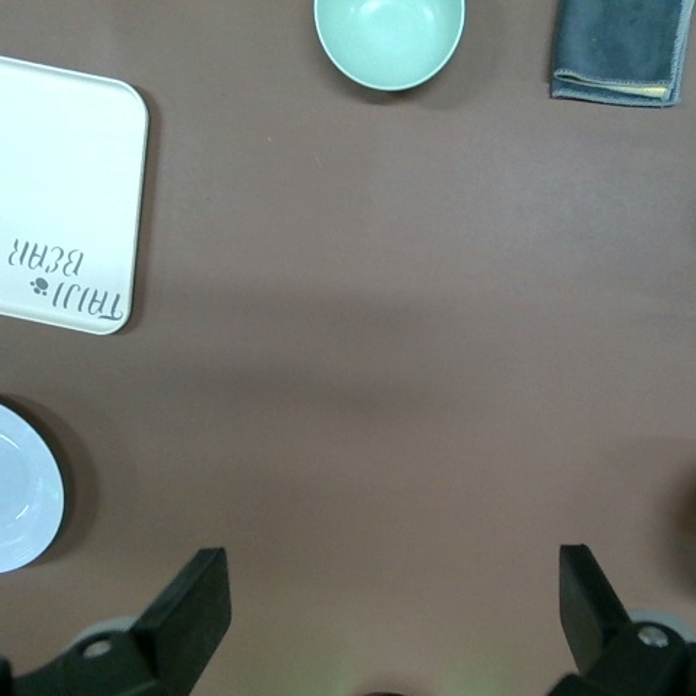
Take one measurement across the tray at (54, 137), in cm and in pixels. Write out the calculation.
Physical size ≈ 26.7 cm
Edges: (35, 321), (58, 68)
Size in pixels = √((58 - 35)² + (321 - 68)²) = 254 px
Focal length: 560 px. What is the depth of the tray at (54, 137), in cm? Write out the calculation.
Distance from the camera = focal length × physical size / size in pixels = 560 × 26.7 / 254 = 58.9 cm
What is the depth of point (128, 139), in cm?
57.7
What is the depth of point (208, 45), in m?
0.559
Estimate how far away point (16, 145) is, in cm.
58.5
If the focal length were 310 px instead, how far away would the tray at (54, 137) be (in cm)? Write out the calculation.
Distance from the camera = focal length × physical size / size in pixels = 310 × 26.7 / 254 = 32.6 cm
